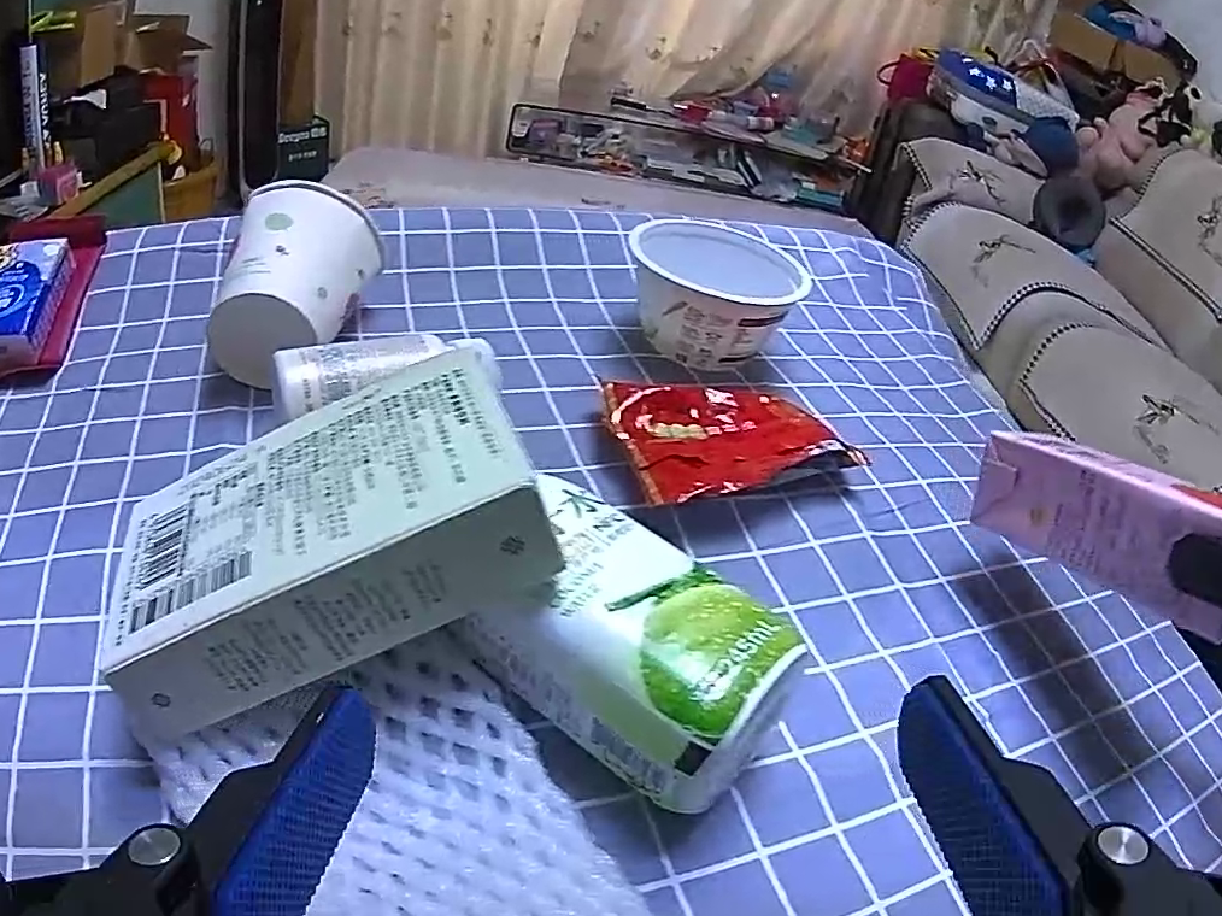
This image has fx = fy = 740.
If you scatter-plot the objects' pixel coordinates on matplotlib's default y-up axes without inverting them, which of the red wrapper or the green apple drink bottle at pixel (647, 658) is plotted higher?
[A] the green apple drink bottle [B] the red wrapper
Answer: [A]
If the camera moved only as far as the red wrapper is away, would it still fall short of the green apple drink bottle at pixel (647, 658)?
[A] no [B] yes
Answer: [A]
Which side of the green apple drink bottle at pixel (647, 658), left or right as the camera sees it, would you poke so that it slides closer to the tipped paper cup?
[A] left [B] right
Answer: [B]
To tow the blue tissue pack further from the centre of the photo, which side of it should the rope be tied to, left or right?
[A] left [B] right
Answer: [A]
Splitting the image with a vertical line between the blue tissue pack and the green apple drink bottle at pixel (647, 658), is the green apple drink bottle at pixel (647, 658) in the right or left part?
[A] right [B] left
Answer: [A]
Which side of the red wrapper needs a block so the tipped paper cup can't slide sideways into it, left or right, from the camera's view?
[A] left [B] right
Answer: [A]
